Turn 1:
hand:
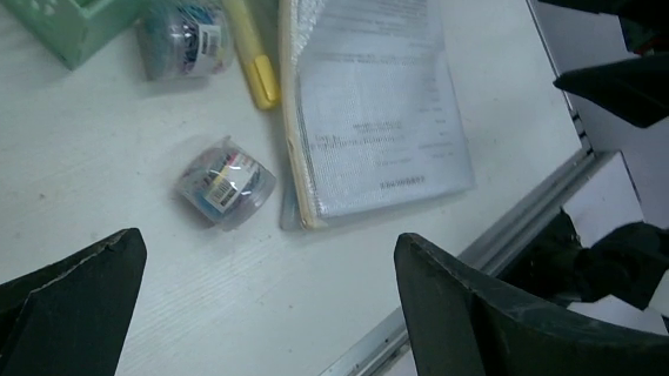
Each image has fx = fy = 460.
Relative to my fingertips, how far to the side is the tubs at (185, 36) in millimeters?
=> 67mm to the left
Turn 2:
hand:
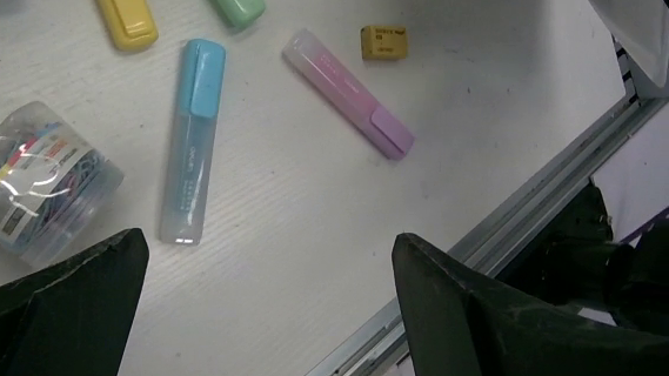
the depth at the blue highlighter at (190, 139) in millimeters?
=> 258mm
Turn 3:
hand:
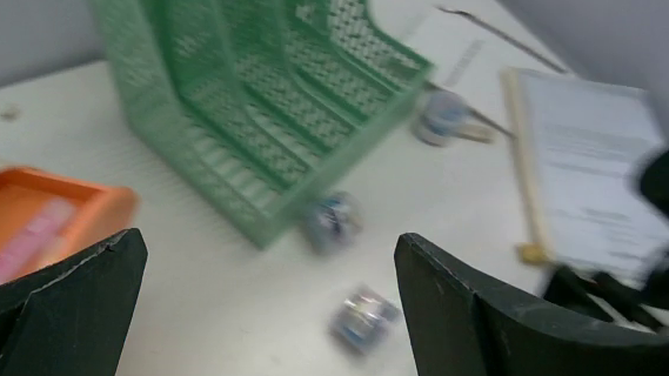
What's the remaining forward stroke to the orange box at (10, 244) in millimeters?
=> 95mm
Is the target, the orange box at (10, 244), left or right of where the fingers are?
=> left
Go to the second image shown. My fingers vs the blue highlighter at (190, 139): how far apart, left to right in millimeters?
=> 48mm to the left
